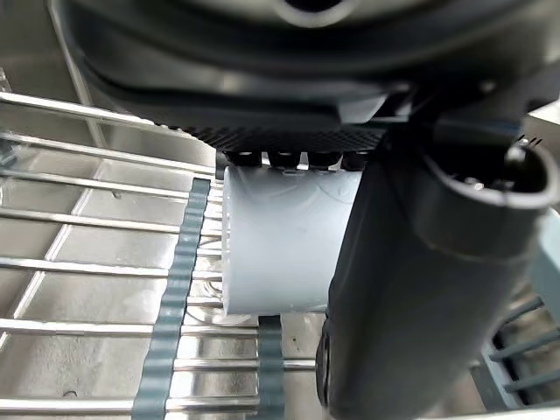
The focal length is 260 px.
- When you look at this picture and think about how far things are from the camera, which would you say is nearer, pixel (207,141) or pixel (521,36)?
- Pixel (521,36)
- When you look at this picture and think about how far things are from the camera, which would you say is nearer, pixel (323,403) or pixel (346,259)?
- Pixel (346,259)
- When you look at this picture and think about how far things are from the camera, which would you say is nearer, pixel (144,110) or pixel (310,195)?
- Pixel (144,110)
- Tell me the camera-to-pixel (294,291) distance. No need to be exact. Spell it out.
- One hundred four millimetres
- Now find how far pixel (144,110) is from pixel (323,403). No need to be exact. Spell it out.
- One hundred twelve millimetres
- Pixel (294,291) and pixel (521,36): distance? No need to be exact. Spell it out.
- Ninety-two millimetres
